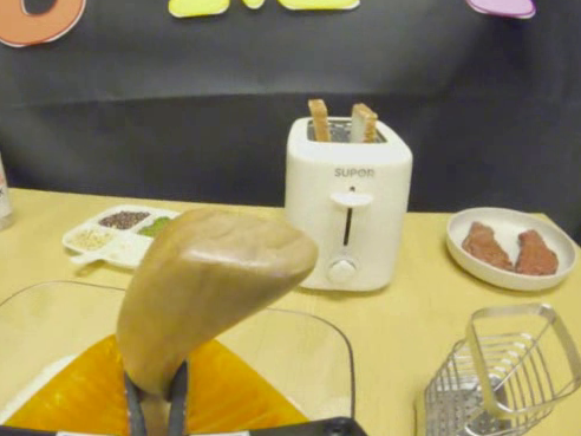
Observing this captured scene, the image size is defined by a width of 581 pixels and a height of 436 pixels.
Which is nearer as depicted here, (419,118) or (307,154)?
(307,154)

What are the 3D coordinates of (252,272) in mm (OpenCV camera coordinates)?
(-8, 14, 86)

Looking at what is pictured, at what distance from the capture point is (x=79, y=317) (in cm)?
32.3

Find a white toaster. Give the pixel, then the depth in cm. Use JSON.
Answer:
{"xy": [347, 203], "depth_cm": 35.4}

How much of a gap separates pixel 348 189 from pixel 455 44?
18.38 inches

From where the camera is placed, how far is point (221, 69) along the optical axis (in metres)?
0.624

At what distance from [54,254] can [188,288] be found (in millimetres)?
449

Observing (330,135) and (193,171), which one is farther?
(193,171)

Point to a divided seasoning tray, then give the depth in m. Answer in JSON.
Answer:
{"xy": [118, 230], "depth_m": 0.499}

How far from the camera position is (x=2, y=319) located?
0.288 meters

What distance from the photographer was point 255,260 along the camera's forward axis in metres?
0.087

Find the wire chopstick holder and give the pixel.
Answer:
(493, 386)

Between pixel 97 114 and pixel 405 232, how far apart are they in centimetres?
61.4

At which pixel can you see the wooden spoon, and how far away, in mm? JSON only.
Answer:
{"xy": [206, 278], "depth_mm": 86}

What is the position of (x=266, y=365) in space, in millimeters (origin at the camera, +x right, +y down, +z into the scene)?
(-11, 141, 302)

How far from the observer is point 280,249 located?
9.2cm

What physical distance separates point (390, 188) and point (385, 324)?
0.496 feet

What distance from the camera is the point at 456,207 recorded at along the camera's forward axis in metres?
0.709

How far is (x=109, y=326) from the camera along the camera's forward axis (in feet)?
1.062

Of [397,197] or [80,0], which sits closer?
[397,197]

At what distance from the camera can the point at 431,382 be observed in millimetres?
250
